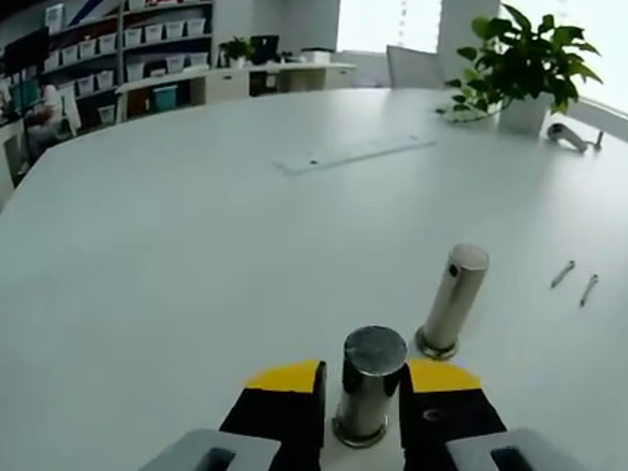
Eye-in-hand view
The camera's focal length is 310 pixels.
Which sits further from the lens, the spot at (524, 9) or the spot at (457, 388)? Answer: It would be the spot at (524, 9).
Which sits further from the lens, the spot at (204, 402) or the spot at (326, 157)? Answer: It would be the spot at (326, 157).
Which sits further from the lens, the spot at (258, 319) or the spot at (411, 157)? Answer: It would be the spot at (411, 157).
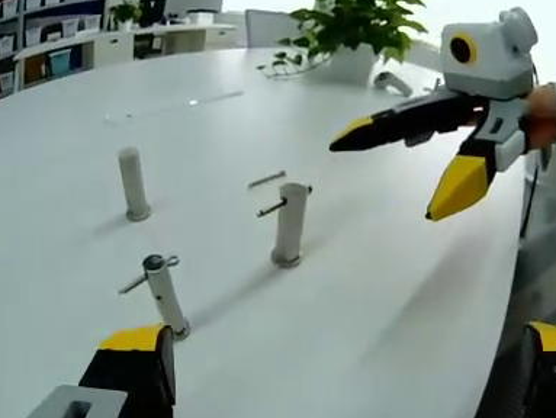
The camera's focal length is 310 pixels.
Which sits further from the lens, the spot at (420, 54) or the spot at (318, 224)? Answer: It would be the spot at (420, 54).
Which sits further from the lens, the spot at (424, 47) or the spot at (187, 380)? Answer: It would be the spot at (424, 47).
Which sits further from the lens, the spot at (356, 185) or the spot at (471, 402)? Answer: It would be the spot at (356, 185).
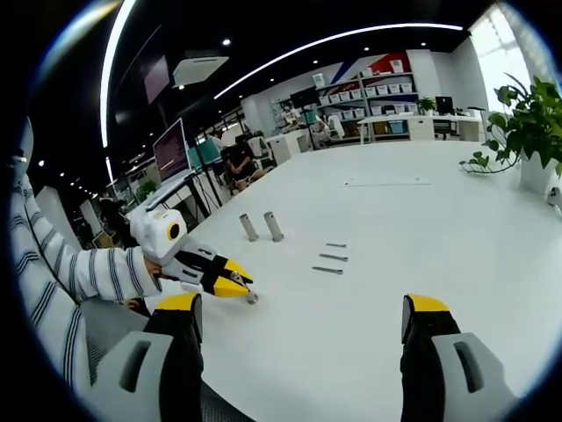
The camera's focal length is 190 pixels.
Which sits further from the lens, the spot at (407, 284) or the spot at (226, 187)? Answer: It would be the spot at (226, 187).
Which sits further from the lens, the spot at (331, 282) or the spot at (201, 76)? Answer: It would be the spot at (201, 76).
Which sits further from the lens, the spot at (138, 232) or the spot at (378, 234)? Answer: It would be the spot at (378, 234).
